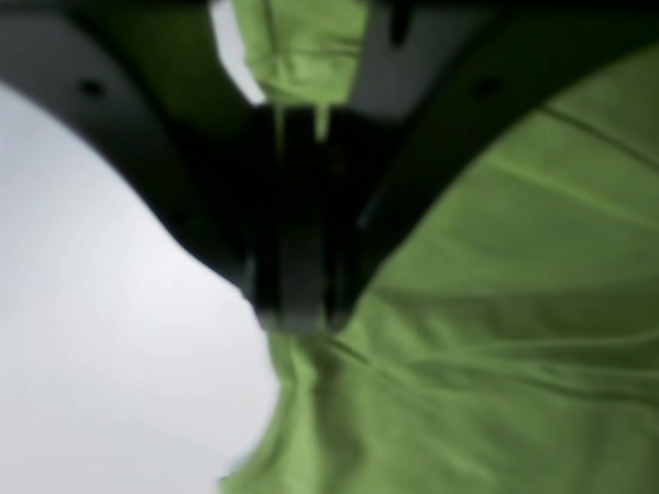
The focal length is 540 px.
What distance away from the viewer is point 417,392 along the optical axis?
21.3cm

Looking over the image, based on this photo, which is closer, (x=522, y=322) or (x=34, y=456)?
(x=522, y=322)

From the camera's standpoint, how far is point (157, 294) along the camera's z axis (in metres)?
0.257

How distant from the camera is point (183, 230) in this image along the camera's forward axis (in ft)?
0.281

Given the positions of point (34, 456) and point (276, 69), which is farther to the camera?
point (34, 456)

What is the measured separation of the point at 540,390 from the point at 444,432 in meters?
0.040

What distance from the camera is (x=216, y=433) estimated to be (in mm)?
262

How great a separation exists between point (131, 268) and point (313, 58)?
13.6 centimetres

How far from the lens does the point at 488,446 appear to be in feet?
0.676

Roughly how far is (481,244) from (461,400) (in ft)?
0.200

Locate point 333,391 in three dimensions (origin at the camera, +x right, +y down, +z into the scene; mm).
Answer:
(2, 61, 229)

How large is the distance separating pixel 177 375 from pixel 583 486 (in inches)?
6.89

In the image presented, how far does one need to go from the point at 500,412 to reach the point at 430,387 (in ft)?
0.082

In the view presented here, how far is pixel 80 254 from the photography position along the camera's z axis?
10.73 inches

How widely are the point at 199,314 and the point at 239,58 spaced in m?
0.115

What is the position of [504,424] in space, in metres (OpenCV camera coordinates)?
(0.062, 0.063, 0.202)

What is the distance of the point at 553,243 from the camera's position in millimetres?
177

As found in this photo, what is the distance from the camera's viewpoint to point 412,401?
21.5 centimetres

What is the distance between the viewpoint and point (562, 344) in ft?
0.611

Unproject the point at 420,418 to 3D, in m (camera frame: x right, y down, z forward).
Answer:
(0.035, 0.066, 0.215)

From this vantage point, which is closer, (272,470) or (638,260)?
(638,260)
